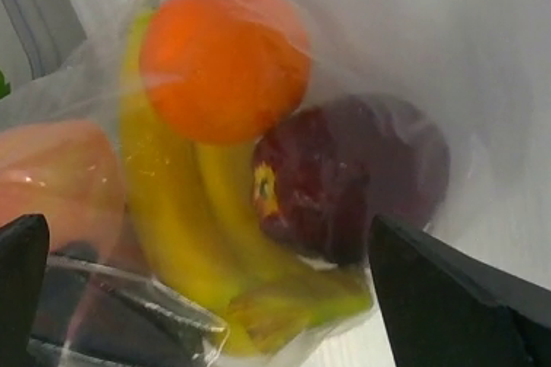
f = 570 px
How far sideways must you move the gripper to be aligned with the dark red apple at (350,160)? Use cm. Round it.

Right by 6 cm

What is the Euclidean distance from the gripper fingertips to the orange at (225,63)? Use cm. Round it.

Roughly 10 cm

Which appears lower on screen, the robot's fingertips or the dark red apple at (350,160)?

The robot's fingertips

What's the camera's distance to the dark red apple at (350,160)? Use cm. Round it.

Roughly 22 cm

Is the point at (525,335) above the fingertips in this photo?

No

